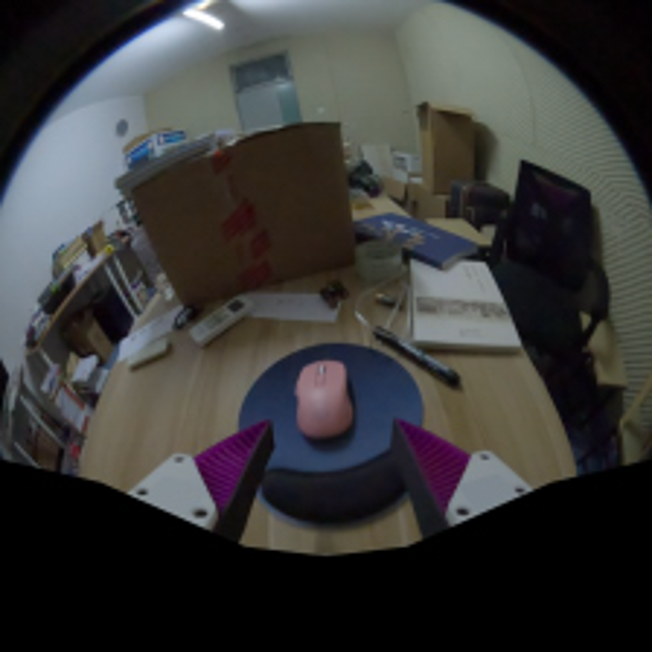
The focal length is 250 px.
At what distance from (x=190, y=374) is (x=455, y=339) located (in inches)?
16.52

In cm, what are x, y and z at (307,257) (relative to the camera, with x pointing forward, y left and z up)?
(51.2, 4.0, 14.0)

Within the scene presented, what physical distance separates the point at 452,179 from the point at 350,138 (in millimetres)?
2039

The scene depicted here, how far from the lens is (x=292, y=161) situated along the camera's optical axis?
37.8 centimetres

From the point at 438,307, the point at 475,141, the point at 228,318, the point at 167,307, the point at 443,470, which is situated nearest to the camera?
the point at 443,470

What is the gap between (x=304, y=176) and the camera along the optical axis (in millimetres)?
400

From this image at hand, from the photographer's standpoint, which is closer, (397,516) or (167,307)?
(397,516)

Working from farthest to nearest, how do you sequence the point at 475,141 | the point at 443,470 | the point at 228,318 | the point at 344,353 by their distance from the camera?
the point at 475,141 → the point at 228,318 → the point at 344,353 → the point at 443,470

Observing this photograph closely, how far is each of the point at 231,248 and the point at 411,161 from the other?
9.912 feet

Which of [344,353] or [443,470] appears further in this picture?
[344,353]

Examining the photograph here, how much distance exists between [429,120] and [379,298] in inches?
73.83

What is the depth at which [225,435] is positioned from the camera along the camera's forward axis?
0.29 metres

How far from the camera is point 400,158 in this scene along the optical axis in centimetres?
251.7

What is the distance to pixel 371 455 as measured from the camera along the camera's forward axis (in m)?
0.24

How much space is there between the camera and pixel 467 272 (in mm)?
444

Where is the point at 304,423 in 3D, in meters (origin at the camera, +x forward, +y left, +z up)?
(0.263, 0.024, -0.107)

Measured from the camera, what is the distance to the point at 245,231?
44.5 cm

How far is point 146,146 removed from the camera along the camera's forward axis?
6.464ft

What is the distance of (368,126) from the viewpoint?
2.73m

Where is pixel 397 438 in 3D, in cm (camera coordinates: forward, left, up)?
(13.7, -4.2, -6.7)

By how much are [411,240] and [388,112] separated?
3.54 metres

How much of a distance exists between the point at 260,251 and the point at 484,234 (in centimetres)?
146.8

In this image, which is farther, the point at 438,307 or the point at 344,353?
the point at 438,307
